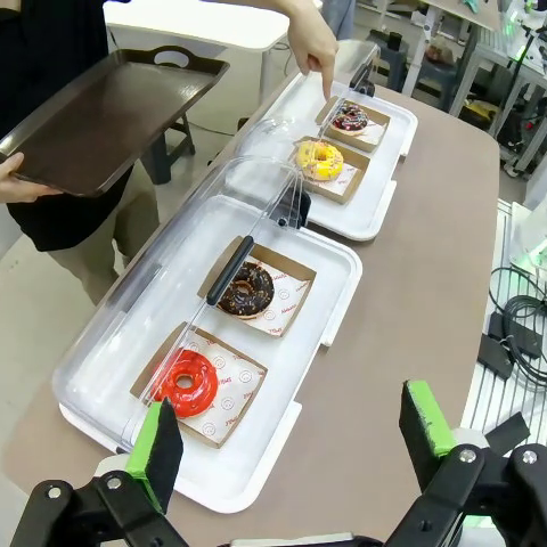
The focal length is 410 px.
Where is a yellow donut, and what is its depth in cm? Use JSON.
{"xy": [317, 170], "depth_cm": 85.1}
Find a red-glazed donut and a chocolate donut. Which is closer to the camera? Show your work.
Red-glazed donut: at (190, 401), depth ~ 53.9 cm
Chocolate donut: at (246, 296), depth ~ 65.9 cm
Compare the depths: 53.9 < 65.9
Answer: red-glazed donut
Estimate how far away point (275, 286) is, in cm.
67.9
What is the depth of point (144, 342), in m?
0.603
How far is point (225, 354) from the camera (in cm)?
59.5
